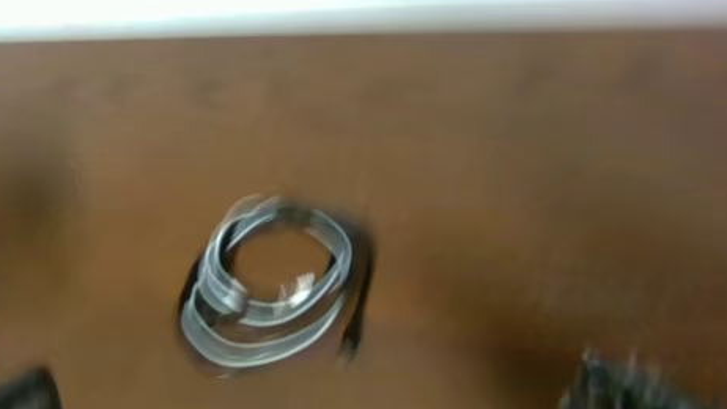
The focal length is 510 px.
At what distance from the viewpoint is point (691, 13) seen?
1.677ft

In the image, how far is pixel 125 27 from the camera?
0.627 m

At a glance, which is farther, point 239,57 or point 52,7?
point 52,7

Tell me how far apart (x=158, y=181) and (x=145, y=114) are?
0.106 meters

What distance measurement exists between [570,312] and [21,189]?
50.8 centimetres

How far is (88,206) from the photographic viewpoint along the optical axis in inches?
17.95

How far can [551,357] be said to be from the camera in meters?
0.333

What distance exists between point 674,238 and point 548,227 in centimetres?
8.1

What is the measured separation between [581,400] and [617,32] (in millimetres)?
504

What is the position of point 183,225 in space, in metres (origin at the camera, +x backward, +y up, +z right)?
(-0.430, -0.018, -0.157)

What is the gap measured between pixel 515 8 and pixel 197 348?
440 mm

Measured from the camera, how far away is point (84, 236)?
435 mm

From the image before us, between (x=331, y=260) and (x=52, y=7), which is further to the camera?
(x=52, y=7)

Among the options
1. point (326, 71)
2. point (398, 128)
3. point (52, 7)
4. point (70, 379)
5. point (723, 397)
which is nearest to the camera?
point (723, 397)

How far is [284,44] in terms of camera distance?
1.874ft

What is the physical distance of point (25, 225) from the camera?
451 mm

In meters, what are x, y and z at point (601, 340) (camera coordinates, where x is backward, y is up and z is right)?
(-0.336, -0.086, 0.149)

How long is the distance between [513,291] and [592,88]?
0.217 meters

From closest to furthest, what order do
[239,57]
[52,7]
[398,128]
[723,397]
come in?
[723,397]
[398,128]
[239,57]
[52,7]

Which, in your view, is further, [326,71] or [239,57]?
[239,57]

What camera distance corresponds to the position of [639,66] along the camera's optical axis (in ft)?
1.585

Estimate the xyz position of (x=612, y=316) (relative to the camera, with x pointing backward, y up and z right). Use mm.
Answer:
(-345, -73, 159)

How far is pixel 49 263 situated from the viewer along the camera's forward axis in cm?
42.0
